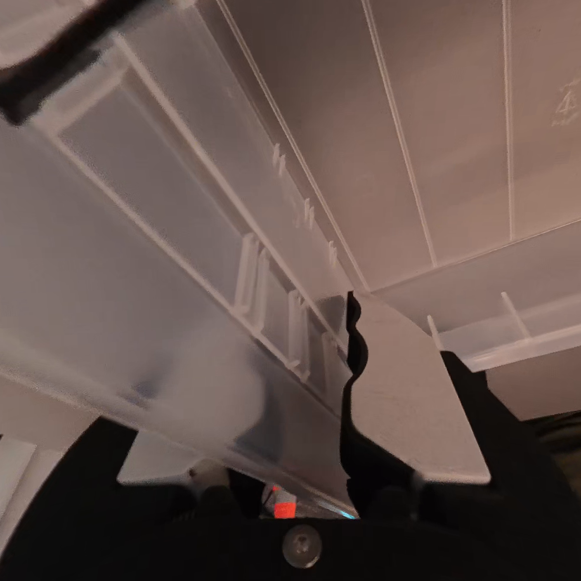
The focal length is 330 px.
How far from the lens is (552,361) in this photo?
0.717ft

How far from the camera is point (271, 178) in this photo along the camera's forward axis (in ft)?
0.351

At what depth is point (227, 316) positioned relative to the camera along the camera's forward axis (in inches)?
2.63

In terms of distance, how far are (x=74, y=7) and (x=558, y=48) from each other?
123 millimetres

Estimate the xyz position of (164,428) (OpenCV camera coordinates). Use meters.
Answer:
(-0.019, 0.021, 0.051)

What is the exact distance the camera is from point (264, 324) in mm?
80

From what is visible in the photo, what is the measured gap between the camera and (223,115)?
8.9 cm

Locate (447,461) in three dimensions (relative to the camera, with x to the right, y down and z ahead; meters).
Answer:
(0.031, 0.034, 0.061)

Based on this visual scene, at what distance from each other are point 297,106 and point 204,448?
0.103 meters

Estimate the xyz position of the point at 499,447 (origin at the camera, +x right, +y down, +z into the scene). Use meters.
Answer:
(0.043, 0.032, 0.063)

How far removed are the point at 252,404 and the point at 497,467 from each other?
0.050 meters

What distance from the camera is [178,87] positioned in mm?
73

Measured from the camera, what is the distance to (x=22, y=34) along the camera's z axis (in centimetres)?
4.6

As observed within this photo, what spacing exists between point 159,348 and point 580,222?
0.172m

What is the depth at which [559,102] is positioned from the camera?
108mm

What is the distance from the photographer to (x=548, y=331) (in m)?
0.120

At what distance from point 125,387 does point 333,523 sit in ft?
0.123
